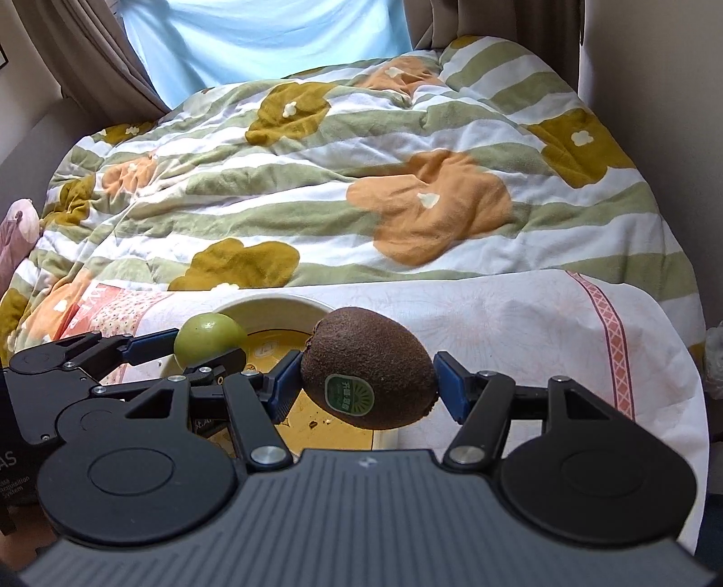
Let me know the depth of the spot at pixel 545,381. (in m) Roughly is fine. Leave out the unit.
0.21
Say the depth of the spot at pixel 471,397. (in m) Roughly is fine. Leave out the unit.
0.09
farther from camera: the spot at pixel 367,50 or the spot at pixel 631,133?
spot at pixel 367,50
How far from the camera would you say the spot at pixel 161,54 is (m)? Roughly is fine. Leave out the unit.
1.05
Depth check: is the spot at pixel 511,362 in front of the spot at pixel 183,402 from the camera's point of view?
No
